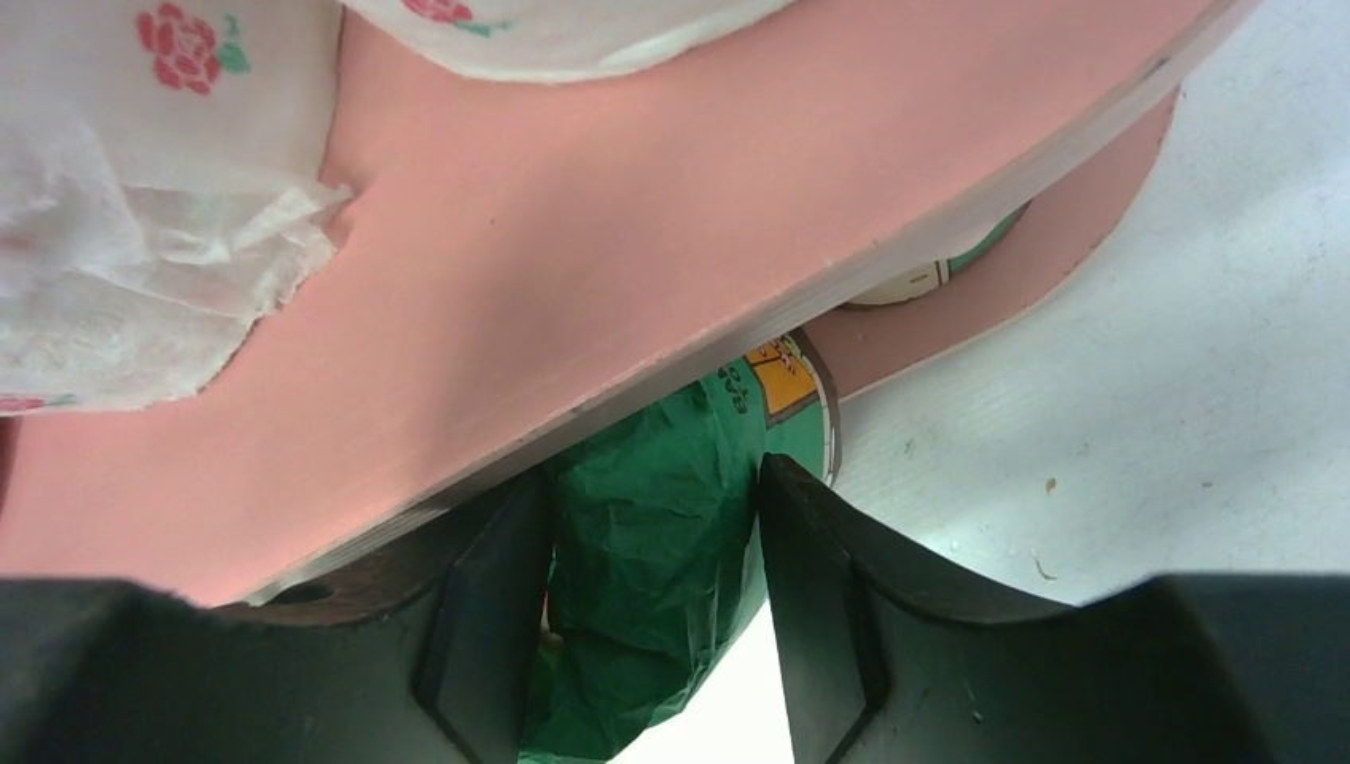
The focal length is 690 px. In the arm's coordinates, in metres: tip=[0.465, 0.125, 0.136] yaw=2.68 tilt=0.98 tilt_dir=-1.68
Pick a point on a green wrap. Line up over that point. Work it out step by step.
Green wrap: at (661, 511)
Spot straight below the gripper: (655, 465)
Error right in the picture ≈ 0.014 m
Error up in the picture ≈ -0.005 m
Picture right, in the arm's axes = (cos(yaw), sin(yaw)) = (cos(2.68), sin(2.68)) = (-0.895, 0.445)
Picture up, in the arm's axes = (-sin(yaw), cos(yaw)) = (-0.445, -0.895)
Move = error right × picture right + error up × picture up = 0.014 × (-0.895, 0.445) + (-0.005) × (-0.445, -0.895) = (-0.010, 0.011) m
Goal = tip + move = (0.465, 0.125) + (-0.010, 0.011) = (0.455, 0.136) m
Distance to move = √((-0.010)² + 0.011²) = 0.015 m
Already lined up (within 0.02 m)? 0.015 < 0.02, so yes
